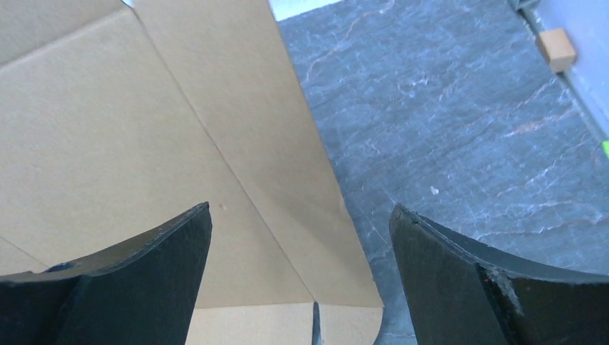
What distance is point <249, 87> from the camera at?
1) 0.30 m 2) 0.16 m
2) 0.16 m
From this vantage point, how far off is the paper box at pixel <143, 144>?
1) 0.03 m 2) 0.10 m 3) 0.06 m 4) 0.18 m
4) 0.18 m
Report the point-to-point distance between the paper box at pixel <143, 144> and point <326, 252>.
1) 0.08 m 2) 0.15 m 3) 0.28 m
2) 0.15 m
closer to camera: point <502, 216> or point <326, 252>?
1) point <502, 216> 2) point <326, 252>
2) point <326, 252>
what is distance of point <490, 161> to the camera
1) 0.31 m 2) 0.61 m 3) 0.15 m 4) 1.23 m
1) 0.31 m
